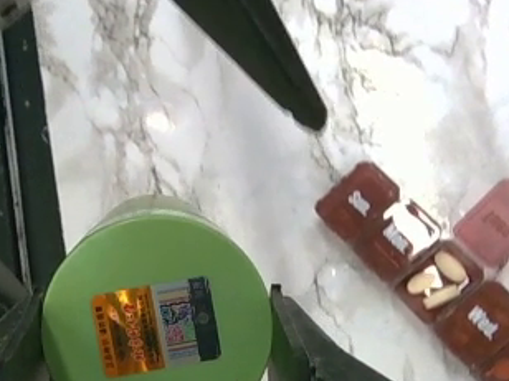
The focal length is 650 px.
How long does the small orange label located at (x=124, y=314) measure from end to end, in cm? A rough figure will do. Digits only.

2

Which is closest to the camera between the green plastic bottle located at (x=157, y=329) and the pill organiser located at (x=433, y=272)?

green plastic bottle

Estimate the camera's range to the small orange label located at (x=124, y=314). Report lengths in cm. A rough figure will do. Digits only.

14

